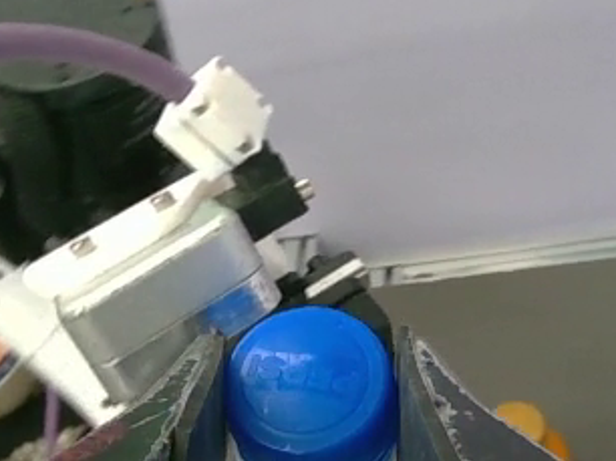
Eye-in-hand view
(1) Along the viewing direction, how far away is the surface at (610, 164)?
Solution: 0.748 m
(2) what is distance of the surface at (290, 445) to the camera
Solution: 0.124 m
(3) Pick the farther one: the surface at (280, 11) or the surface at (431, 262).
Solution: the surface at (431, 262)
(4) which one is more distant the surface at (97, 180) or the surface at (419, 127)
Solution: the surface at (419, 127)
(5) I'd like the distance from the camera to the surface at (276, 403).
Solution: 0.128 m
